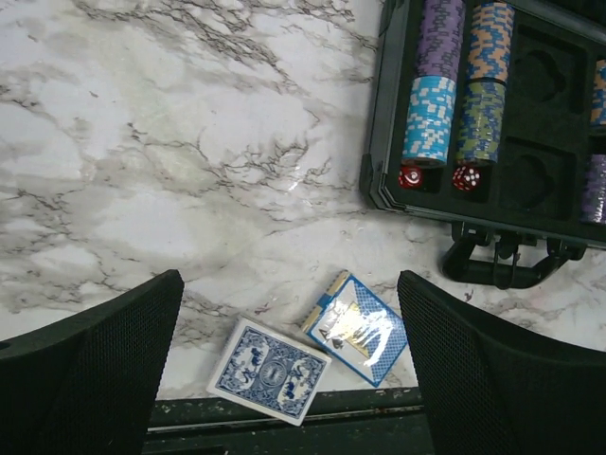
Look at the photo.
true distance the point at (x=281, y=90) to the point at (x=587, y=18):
318 millimetres
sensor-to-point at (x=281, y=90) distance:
327 millimetres
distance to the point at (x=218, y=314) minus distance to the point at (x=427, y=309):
201 millimetres
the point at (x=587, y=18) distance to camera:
368 millimetres
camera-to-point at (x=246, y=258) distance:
321 millimetres
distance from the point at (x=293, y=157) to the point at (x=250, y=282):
116 millimetres
